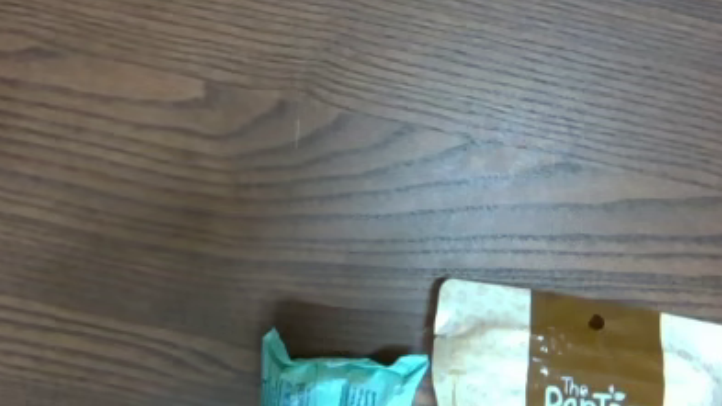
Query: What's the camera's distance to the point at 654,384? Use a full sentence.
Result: The point at 654,384 lies at roughly 0.278 metres from the camera.
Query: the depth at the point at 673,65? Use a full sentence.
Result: The estimated depth of the point at 673,65 from the camera is 0.300 metres.
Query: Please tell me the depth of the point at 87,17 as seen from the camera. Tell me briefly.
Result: The point at 87,17 is at a depth of 0.289 metres.
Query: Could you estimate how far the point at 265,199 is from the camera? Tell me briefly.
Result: The camera depth at the point at 265,199 is 0.292 metres.
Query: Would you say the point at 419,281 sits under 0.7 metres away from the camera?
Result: Yes.
